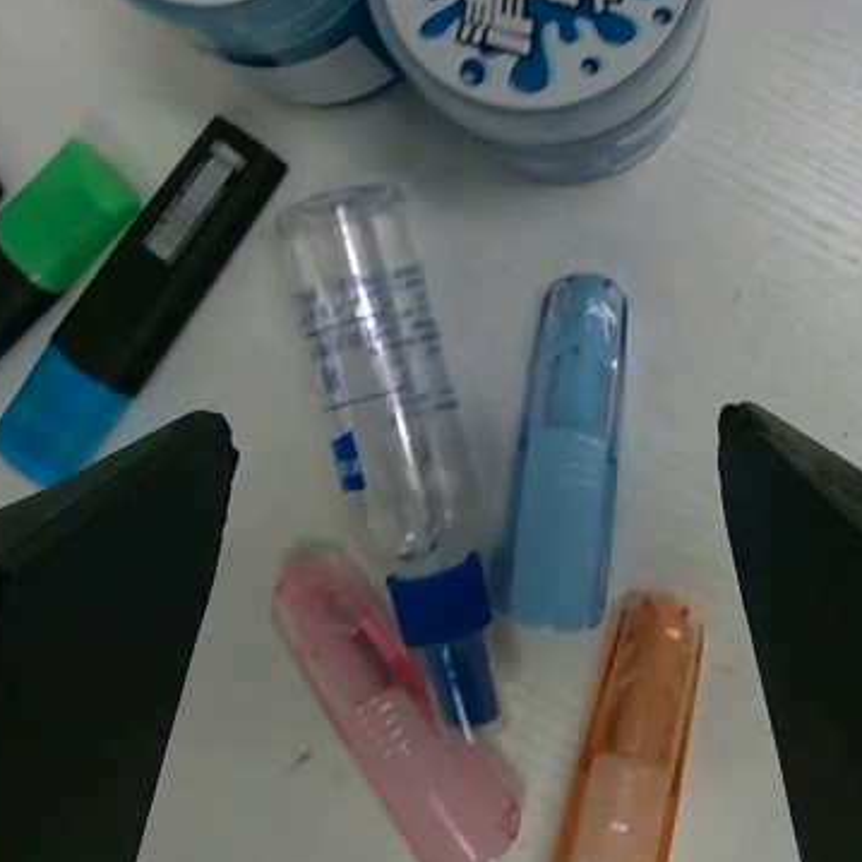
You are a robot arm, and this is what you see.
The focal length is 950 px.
### Scanning this image left to right, as in English, would you reach the orange case at (635,743) before or after the centre?
After

### Would shoving the orange case at (635,743) leftward bring it closer to the middle of the picture?
Yes

